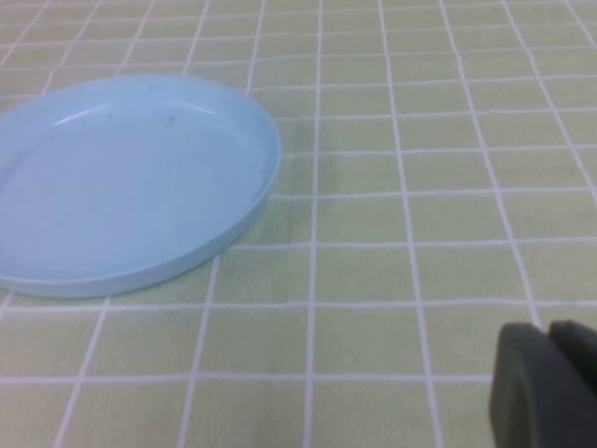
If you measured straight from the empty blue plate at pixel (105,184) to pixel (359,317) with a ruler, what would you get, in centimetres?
19.1 cm.
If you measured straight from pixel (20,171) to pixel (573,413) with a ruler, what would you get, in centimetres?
40.6 cm.
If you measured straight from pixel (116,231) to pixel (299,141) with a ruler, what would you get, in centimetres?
13.8 cm.
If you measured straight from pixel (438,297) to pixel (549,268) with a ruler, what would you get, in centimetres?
6.1 cm.
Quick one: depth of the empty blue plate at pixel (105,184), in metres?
0.409 m.
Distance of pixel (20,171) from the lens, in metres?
0.425 m.
